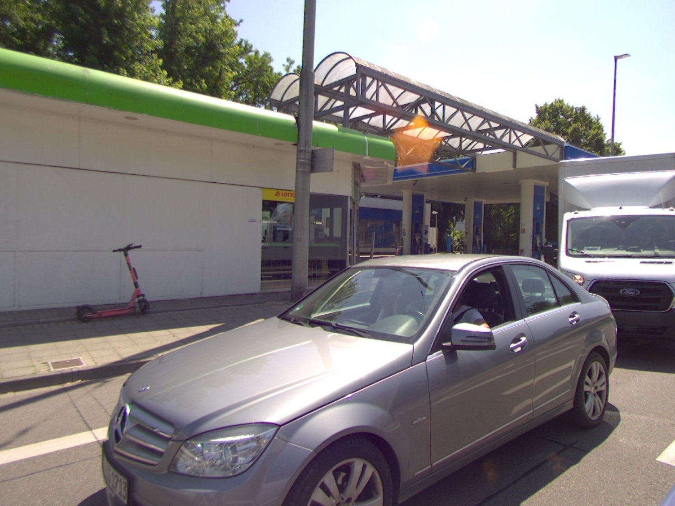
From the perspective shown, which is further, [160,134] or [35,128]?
[160,134]

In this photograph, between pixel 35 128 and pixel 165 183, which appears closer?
pixel 35 128

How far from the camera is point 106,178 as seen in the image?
8.37 m

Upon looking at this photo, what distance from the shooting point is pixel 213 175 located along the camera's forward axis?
380 inches

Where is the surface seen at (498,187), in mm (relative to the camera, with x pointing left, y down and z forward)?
(-10763, -4189, 29368)

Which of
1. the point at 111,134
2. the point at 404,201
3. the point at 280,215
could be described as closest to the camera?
the point at 111,134

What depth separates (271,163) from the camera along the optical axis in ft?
34.5

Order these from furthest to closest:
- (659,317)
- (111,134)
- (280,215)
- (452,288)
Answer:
(280,215)
(111,134)
(659,317)
(452,288)

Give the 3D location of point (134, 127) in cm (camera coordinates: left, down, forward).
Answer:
(389, -232, 862)

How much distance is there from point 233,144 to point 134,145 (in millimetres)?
2059

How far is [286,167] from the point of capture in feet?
35.4

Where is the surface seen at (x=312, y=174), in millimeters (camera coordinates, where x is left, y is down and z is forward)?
(630, -1914, 11247)

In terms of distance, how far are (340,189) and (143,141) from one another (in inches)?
195

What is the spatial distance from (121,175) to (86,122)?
1.04m

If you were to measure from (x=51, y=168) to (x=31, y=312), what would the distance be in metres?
2.37

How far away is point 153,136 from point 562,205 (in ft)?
28.0

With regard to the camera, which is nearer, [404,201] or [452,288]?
[452,288]

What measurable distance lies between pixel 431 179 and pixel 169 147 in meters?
19.2

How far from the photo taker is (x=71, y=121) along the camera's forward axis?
7947mm

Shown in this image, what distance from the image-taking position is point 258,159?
1029cm

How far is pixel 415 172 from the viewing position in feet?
82.6

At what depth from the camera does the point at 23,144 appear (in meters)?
7.53

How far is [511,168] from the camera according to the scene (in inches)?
838
